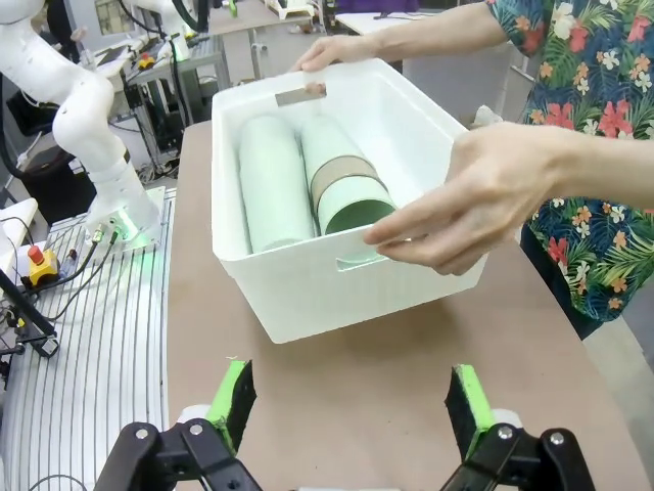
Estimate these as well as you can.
[request] For the point at (x=84, y=86) and the point at (x=523, y=282), whose distance to the camera is larger? Use a full sentence.
[reply] Comparing the point at (x=84, y=86) with the point at (x=523, y=282), the object at greater depth is the point at (x=84, y=86).
[request] Which is further into the scene, the point at (x=20, y=223) or the point at (x=113, y=71)? Use a full sentence.
[reply] Between the point at (x=113, y=71) and the point at (x=20, y=223), the one that lies farther from the camera is the point at (x=113, y=71).
[request] From the camera, how far is the point at (x=363, y=99) (centimetres)? Tell me briefly.
[reply] The point at (x=363, y=99) is at a depth of 55cm.
[request] So how far away from us is the point at (x=558, y=311) in this picture (centimetres)? Use a full sentence.
[reply] Judging by eye, the point at (x=558, y=311) is 50cm from the camera.
[request] Checking: how far is the point at (x=558, y=311) from the point at (x=20, y=223) (centimetres)? Use a full sentence.
[reply] The distance from the point at (x=558, y=311) to the point at (x=20, y=223) is 133cm.
